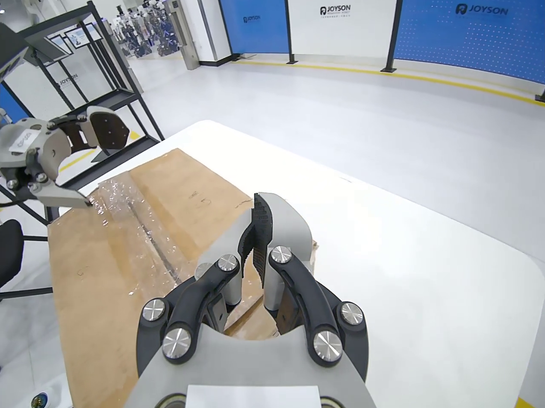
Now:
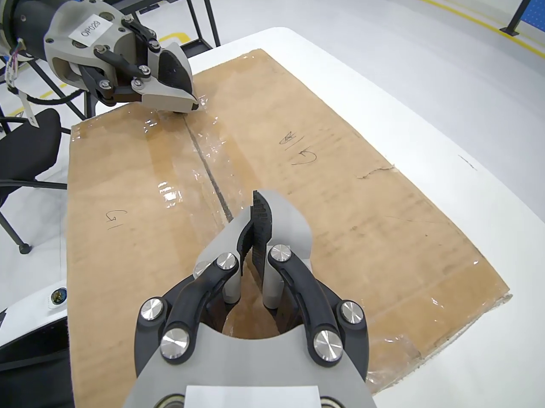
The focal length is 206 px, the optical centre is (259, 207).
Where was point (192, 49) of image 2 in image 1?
[140, 144]
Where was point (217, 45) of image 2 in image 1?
[162, 139]
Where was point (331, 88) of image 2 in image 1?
[248, 153]
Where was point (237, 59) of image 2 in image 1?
[162, 156]
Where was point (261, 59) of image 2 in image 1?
[177, 154]
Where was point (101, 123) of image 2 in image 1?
[68, 218]
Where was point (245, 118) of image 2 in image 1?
[167, 192]
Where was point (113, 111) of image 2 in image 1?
[76, 208]
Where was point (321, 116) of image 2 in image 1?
[213, 180]
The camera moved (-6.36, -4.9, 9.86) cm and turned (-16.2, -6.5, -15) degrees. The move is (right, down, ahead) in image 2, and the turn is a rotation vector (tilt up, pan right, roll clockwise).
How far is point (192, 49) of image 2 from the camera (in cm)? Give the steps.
In image 1: (140, 144)
Lens distortion: too large to triangulate
Depth by eye ≈ 123.0 cm
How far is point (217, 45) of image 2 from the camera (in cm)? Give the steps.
In image 1: (162, 139)
Lens distortion: too large to triangulate
Depth by eye ≈ 99.0 cm
